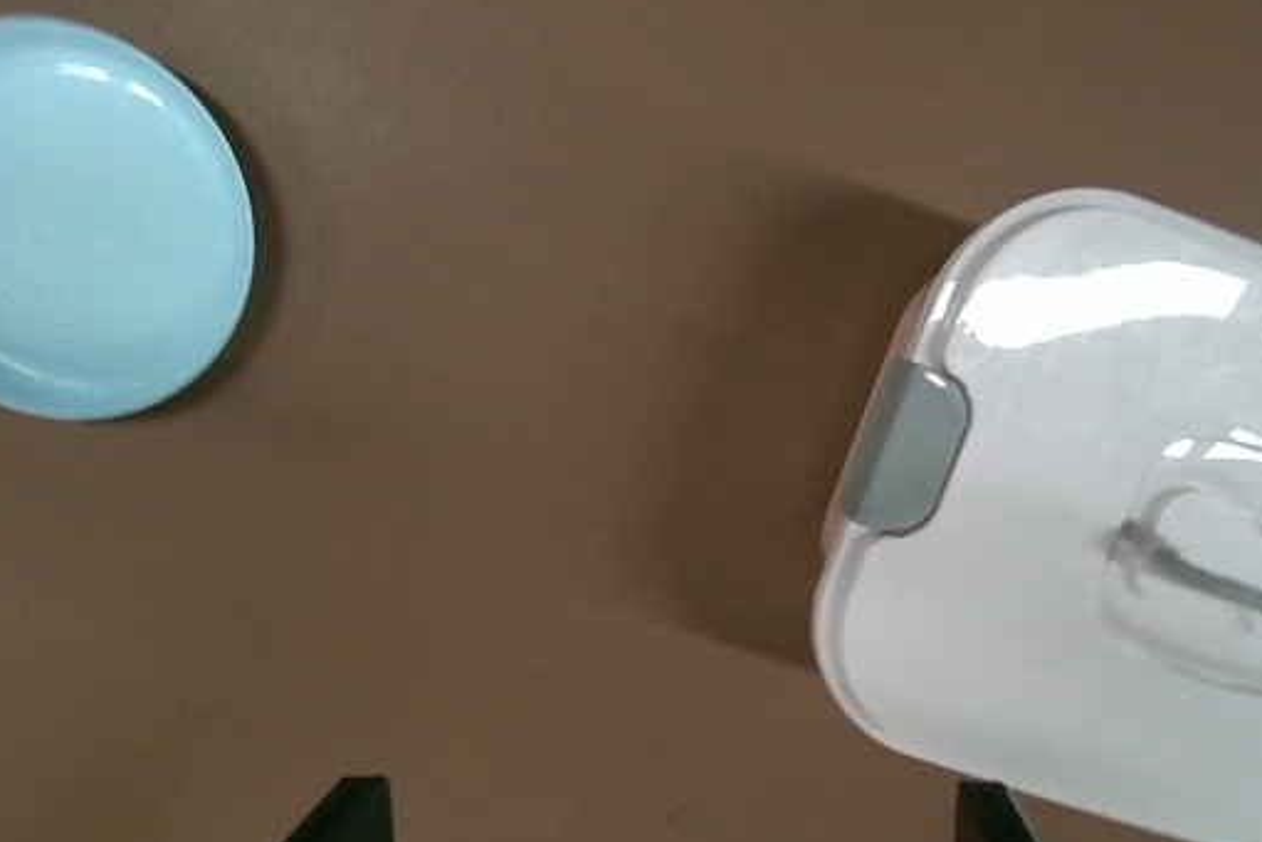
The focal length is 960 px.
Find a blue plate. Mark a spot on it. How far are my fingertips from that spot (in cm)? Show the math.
Where the fingertips would meet: pixel (674, 834), depth ≈ 16.4 cm
Blue plate: pixel (92, 196), depth ≈ 46.5 cm
Forward = object depth - fingertip depth = 46.5 - 16.4 = 30.1 cm
Right of the fingertips ≈ -30.4 cm
Down from the fingertips ≈ -19.8 cm
Distance = √(forward² + right² + down²) = √(30.1² + (-30.4)² + (-19.8)²) = 47.1 cm
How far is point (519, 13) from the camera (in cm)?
46.7
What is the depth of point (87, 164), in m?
0.462
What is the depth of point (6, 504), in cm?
49.4
